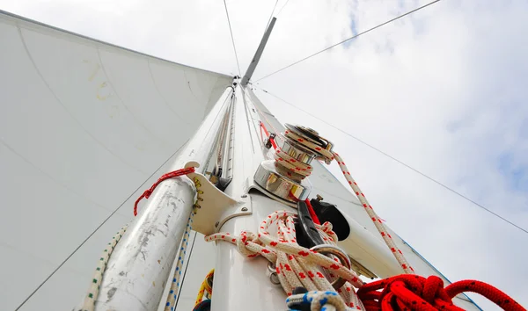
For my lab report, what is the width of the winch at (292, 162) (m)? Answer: About 0.114 meters.
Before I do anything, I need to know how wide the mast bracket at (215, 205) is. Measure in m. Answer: Roughly 0.127 meters.
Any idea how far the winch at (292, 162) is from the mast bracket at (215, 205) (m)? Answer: Close to 0.191 meters.
